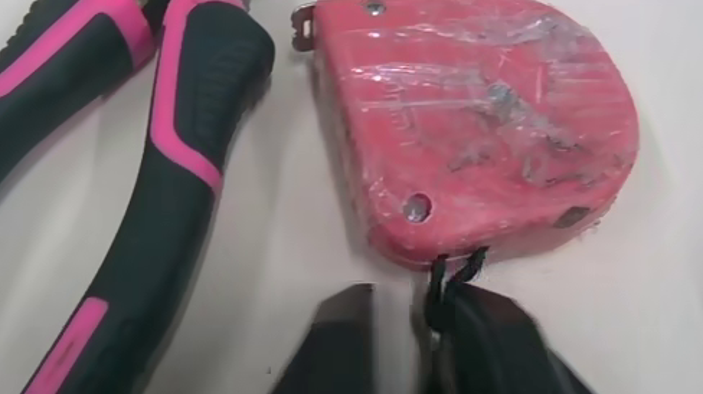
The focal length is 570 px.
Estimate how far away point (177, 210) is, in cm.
9.2
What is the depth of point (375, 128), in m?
0.10
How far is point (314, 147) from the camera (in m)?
0.11
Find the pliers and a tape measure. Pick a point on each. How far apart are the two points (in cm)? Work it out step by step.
Pliers: at (173, 213), depth ≈ 9.2 cm
Tape measure: at (478, 114), depth ≈ 10.2 cm
Offset across the image ≈ 5.5 cm
Depth offset = 10.2 - 9.2 = 1.0 cm
Total distance = sqrt(offset across the image^2 + depth offset^2) = sqrt(5.5^2 + 1.0^2) = 5.6 cm
